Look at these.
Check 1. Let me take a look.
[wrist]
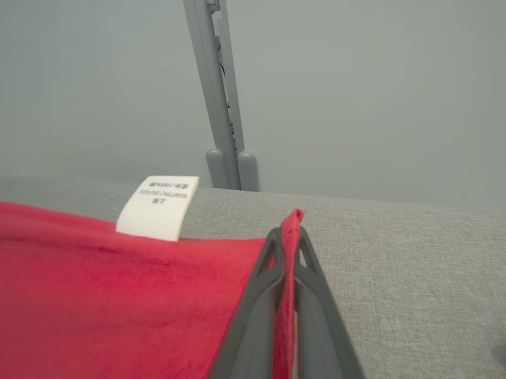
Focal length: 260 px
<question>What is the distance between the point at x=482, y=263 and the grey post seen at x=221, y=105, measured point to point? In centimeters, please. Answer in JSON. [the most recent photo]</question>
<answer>{"answer_cm": 48.1}</answer>
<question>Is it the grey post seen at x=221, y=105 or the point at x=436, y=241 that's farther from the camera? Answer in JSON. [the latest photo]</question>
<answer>{"answer": "grey post seen at x=221, y=105"}</answer>
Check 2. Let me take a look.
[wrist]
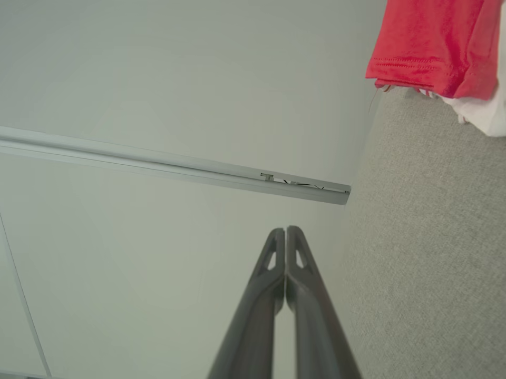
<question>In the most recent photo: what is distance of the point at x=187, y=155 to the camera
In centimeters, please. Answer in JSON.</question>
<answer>{"answer_cm": 73.0}</answer>
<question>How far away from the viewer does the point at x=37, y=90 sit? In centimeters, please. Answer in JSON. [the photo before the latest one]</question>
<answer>{"answer_cm": 59.8}</answer>
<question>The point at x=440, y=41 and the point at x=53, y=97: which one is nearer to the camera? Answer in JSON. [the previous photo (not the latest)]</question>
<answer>{"answer": "point at x=440, y=41"}</answer>
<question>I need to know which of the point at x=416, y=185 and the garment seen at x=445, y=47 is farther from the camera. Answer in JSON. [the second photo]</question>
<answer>{"answer": "point at x=416, y=185"}</answer>
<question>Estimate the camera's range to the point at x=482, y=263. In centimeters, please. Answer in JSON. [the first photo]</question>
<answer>{"answer_cm": 16.2}</answer>
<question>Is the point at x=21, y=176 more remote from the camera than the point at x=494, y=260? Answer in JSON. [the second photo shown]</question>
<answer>{"answer": true}</answer>
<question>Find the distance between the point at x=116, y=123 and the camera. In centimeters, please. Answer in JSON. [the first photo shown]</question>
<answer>{"answer_cm": 60.8}</answer>
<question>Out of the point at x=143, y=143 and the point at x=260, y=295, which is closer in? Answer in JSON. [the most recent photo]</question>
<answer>{"answer": "point at x=260, y=295"}</answer>
